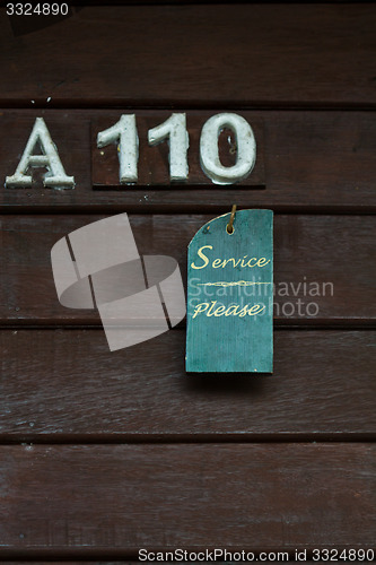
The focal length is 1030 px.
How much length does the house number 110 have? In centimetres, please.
16.5 centimetres

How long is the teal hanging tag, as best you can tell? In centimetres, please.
16.6 centimetres

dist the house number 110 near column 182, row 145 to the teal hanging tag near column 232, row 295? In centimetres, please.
16.8 centimetres

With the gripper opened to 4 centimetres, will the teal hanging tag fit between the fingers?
no

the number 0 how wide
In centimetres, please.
5.8 centimetres

